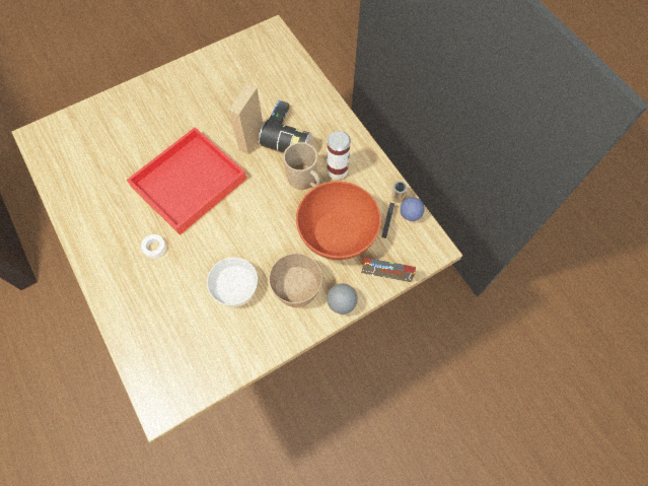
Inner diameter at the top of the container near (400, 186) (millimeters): 25
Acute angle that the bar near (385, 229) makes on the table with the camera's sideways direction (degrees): 75
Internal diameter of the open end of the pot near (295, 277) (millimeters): 110
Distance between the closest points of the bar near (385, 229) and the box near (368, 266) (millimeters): 79
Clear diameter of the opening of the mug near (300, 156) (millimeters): 72
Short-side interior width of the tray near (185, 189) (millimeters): 171
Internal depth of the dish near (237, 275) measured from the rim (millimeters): 34
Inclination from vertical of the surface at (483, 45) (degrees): 0
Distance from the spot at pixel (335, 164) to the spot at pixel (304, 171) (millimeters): 78
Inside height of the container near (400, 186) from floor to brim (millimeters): 47
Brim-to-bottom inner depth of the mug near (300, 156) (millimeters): 87
